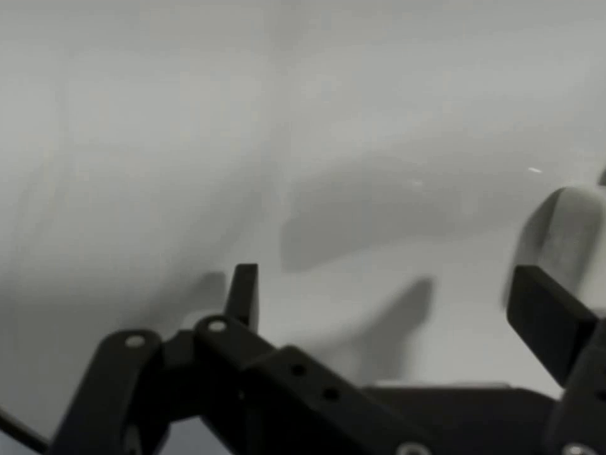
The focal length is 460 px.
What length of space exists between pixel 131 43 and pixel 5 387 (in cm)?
13.8

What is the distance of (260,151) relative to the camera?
0.542 feet

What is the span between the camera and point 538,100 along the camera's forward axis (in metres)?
0.18

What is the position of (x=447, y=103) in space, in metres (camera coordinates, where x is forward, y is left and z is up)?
(0.171, -0.053, 0.046)

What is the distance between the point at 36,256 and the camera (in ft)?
0.54

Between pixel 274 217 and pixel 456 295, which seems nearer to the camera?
pixel 274 217

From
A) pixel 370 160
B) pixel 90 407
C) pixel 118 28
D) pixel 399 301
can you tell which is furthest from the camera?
pixel 399 301

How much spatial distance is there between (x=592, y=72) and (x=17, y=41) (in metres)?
0.20

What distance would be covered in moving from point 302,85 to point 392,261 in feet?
0.26

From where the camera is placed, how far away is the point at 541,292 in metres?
0.14

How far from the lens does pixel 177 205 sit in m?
0.17

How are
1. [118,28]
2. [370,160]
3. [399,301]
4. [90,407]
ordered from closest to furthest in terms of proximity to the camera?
[90,407] → [118,28] → [370,160] → [399,301]

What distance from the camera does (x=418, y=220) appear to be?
185mm

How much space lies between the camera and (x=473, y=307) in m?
0.20

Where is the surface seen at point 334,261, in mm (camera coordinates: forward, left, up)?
(185, -13, -14)

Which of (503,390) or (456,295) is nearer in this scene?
(503,390)

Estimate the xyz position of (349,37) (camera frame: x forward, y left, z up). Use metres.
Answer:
(0.158, -0.016, 0.064)

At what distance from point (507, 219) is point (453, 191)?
0.03 meters

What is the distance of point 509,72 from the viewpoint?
0.17 metres

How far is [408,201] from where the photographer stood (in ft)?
0.60

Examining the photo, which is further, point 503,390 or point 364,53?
point 364,53

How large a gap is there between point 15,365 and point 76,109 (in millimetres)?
101

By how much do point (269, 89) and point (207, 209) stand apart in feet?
0.16
